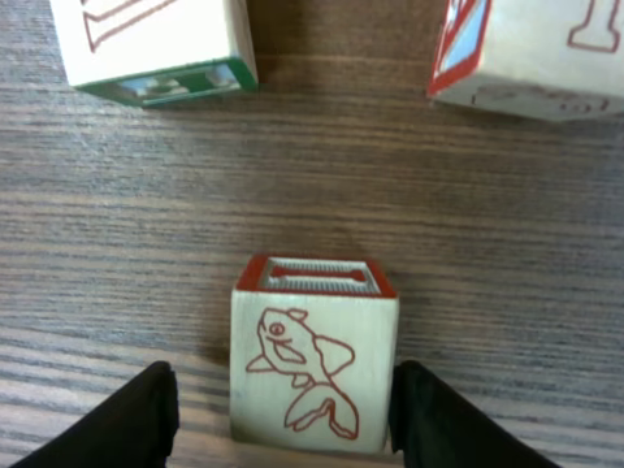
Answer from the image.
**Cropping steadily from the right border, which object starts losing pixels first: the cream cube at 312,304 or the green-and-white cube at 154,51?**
The cream cube.

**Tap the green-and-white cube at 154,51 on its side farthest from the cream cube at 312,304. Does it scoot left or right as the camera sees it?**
Right.

